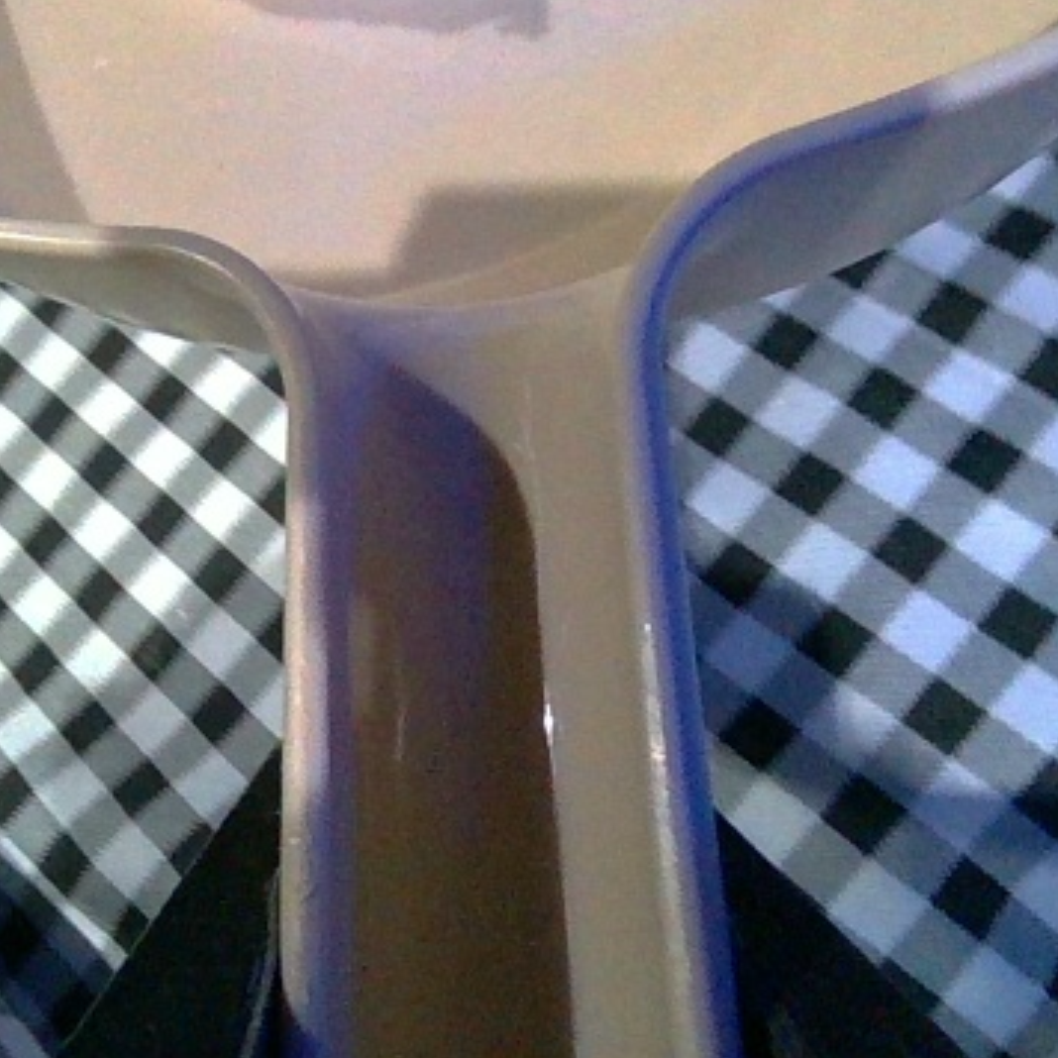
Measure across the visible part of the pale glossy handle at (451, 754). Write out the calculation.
Physical size ≈ 2.7 cm
Edges: (286, 754), (699, 754)
Apparent size = 699 - 286 = 413 px
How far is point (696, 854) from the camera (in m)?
0.075
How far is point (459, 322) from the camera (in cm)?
10.6
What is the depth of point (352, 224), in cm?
17.1
